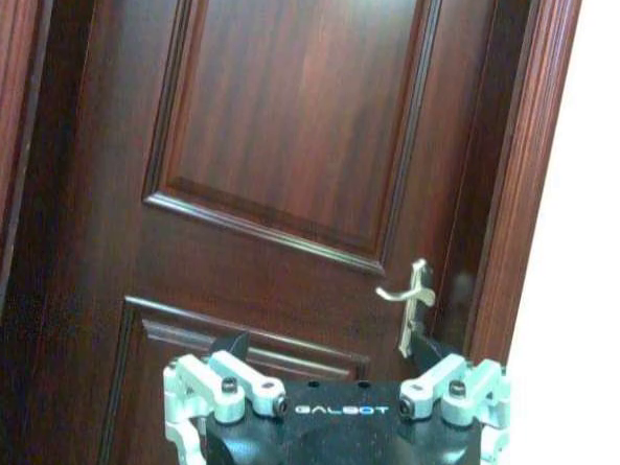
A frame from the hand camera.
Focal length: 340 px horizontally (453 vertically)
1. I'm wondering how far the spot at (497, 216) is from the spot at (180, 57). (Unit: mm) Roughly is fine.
604 millimetres
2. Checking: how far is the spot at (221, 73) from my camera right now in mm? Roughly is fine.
614 millimetres
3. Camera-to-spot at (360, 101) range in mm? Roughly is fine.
663 millimetres
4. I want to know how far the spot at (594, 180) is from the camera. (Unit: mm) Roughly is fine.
640 millimetres
